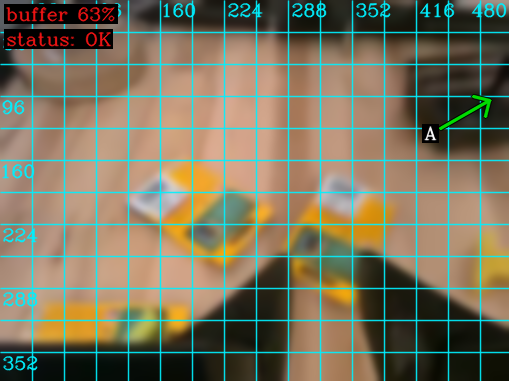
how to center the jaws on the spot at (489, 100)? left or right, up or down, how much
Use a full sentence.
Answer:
To center the spot at (489, 100) on the tool axis, the gripper moves 23.2 centimeters right and 2.4 centimeters up.
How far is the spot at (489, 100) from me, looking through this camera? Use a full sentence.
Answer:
Measured from the camera, the spot at (489, 100) is 45.0 centimeters away.
